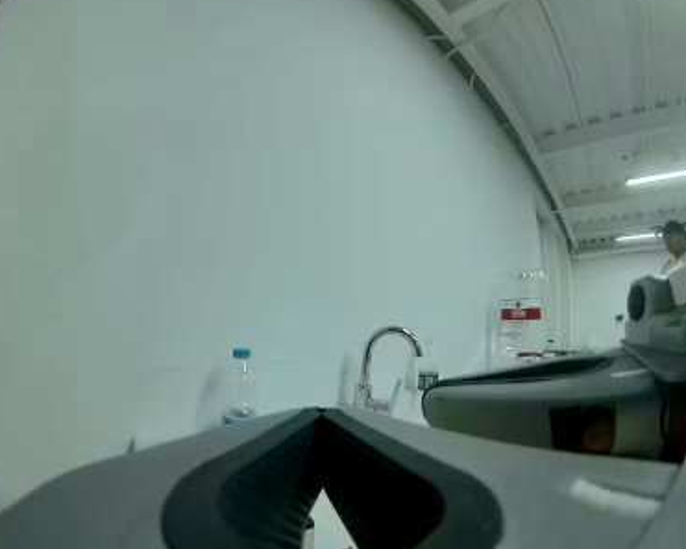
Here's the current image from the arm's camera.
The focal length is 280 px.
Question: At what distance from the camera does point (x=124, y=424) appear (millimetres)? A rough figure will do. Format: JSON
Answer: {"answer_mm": 365}

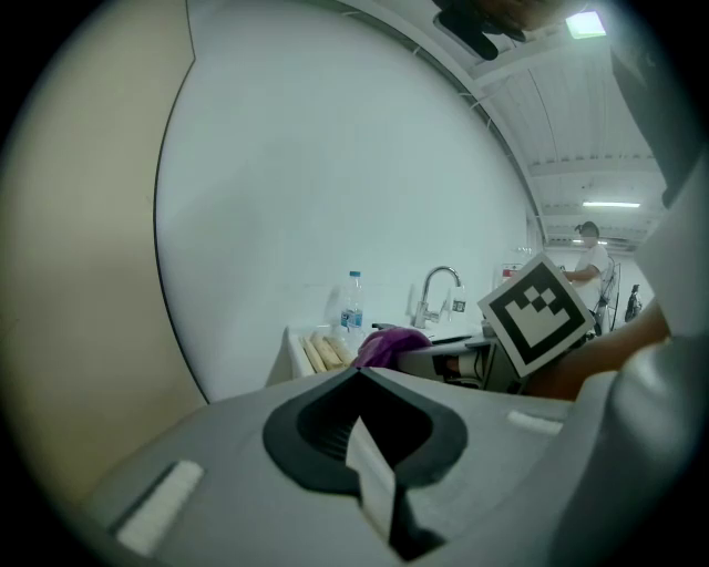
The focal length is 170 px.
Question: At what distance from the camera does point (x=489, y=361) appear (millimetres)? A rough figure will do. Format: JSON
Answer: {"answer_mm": 100}

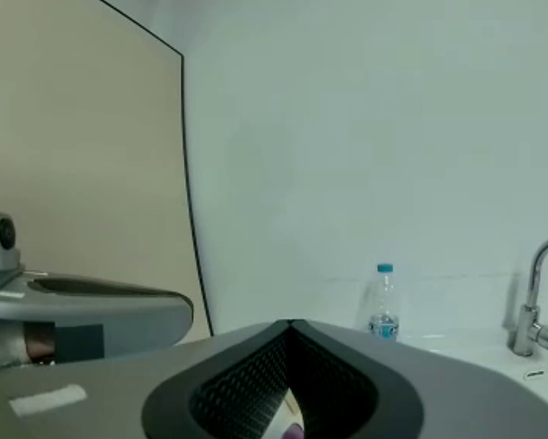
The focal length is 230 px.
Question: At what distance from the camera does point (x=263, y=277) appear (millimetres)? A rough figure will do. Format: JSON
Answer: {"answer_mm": 620}

